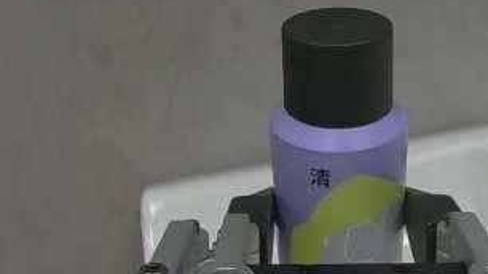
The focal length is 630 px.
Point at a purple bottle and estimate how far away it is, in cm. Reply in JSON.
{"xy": [340, 133], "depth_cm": 18.3}
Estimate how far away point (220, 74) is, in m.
0.40
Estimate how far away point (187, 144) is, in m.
0.41
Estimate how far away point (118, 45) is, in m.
0.38
